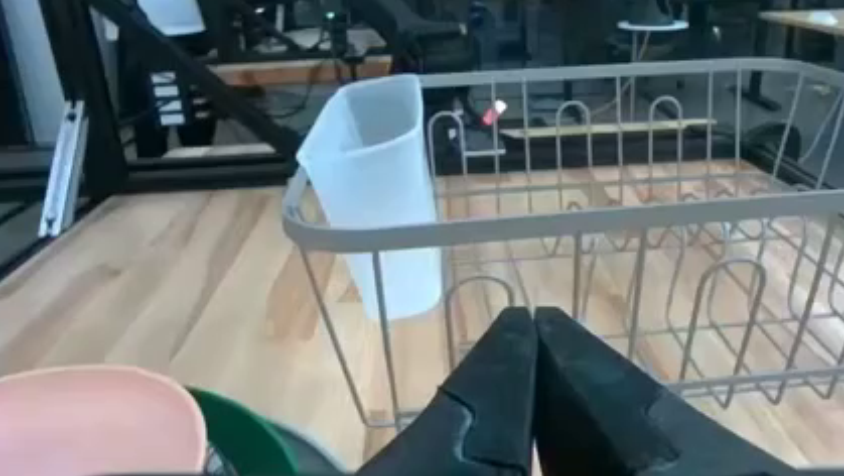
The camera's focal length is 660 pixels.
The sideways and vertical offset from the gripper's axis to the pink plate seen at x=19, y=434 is 0.221 metres to the left and 0.134 metres down.
